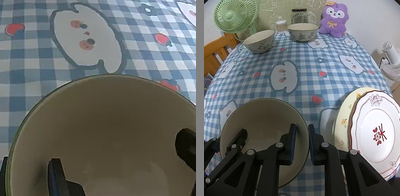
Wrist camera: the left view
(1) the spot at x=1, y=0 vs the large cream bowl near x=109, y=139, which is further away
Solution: The spot at x=1, y=0
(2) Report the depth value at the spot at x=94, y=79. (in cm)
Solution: 13.0 centimeters
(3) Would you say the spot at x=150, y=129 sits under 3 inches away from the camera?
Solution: No
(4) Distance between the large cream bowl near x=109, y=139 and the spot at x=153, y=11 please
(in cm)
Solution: 23.1 centimeters
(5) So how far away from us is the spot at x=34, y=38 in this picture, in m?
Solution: 0.223 meters
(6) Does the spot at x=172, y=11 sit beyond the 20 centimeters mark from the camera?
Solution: Yes
